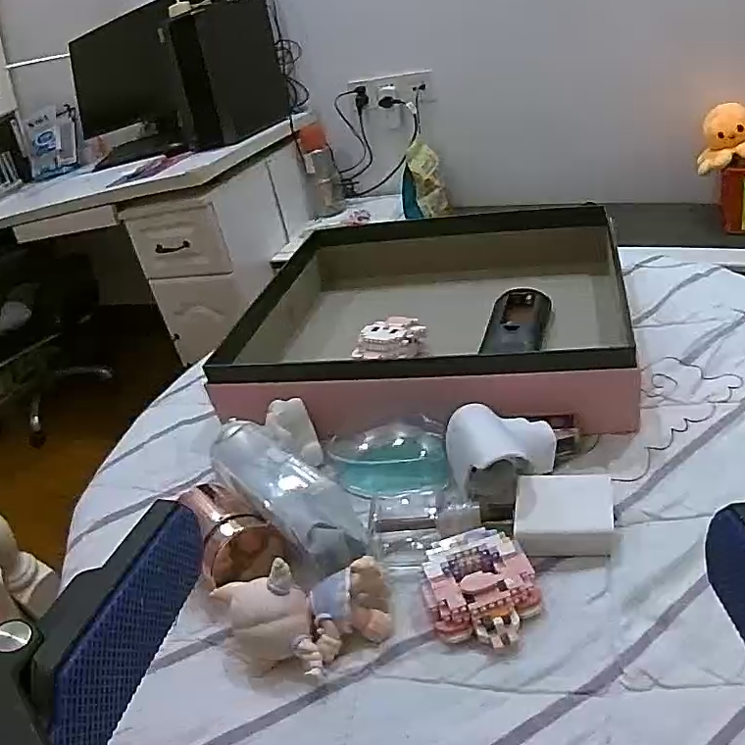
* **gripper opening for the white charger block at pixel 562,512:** 48 mm
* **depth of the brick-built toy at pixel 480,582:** 254 mm
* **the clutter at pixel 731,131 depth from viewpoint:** 1189 mm
